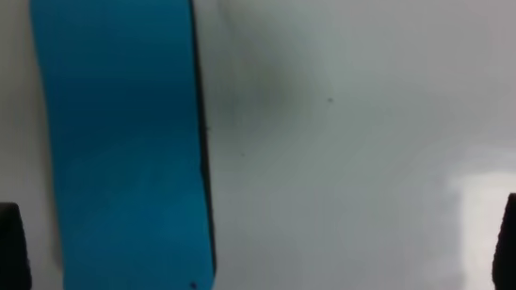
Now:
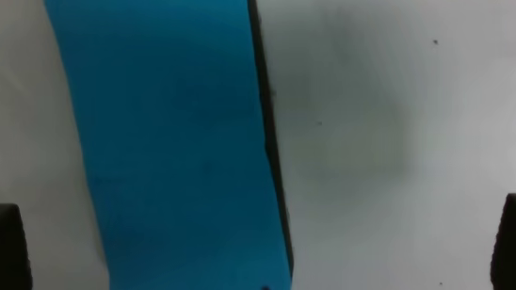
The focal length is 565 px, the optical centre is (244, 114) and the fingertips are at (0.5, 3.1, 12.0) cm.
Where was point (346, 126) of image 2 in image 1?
[264, 158]
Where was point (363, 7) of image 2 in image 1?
[280, 70]
